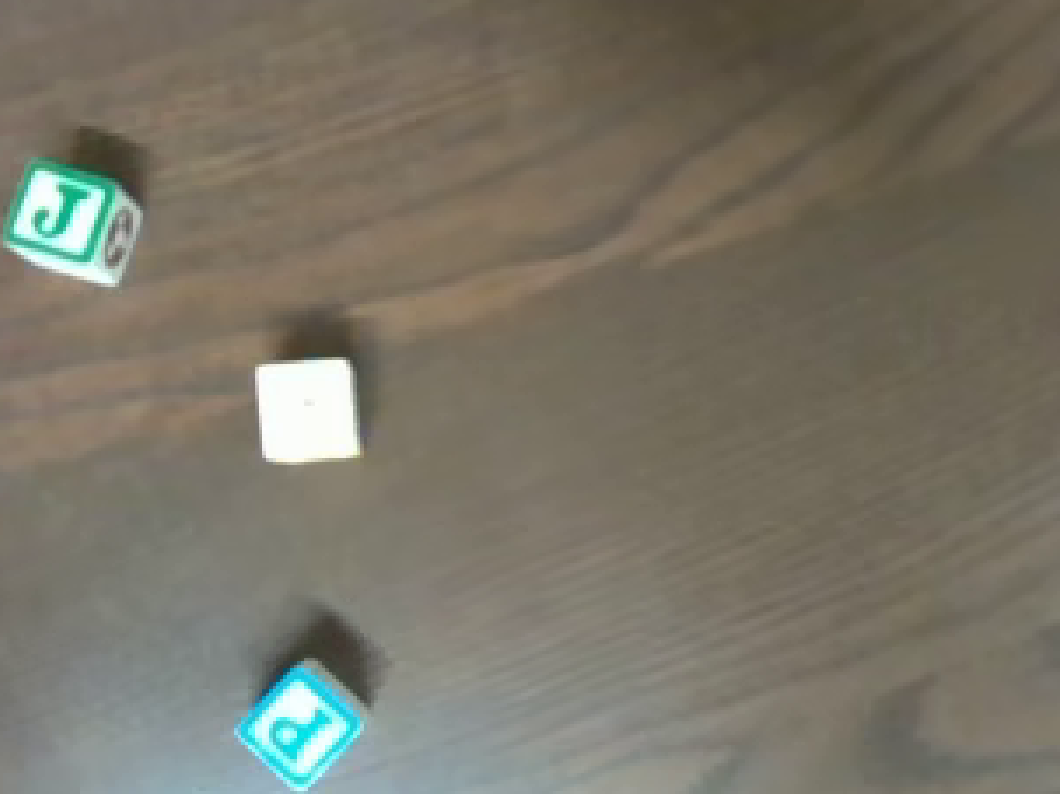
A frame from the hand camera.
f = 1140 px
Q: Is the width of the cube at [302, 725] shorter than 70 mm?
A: yes
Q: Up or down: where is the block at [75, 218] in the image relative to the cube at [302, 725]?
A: up
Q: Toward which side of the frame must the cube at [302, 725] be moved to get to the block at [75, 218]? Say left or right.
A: left
